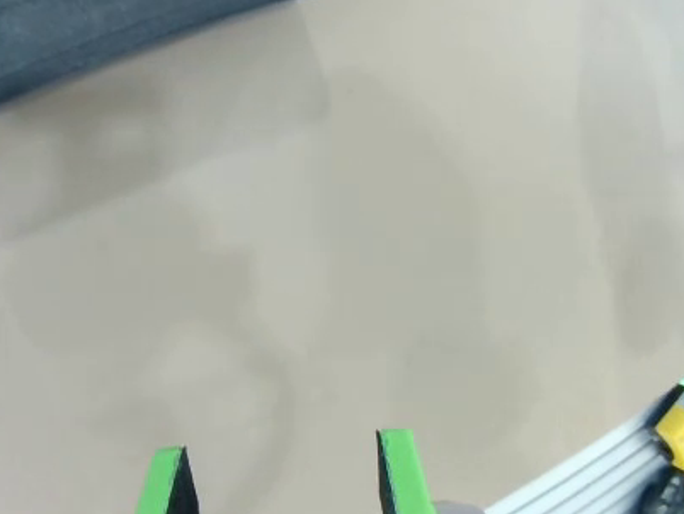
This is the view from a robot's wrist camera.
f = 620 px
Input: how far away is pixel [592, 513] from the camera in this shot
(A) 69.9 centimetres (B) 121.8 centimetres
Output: A
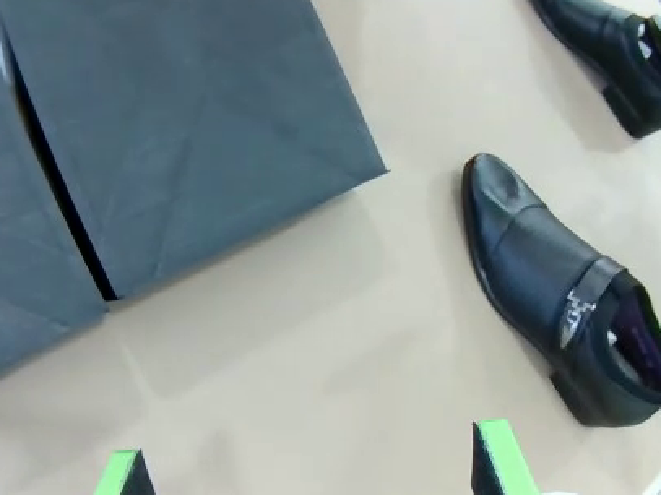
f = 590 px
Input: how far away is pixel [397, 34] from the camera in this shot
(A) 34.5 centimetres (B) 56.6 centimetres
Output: B
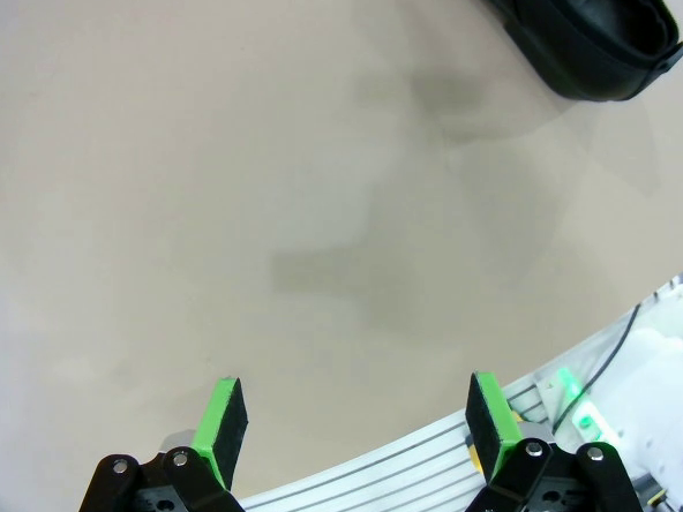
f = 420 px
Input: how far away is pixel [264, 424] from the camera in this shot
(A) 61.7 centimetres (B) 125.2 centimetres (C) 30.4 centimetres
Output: C
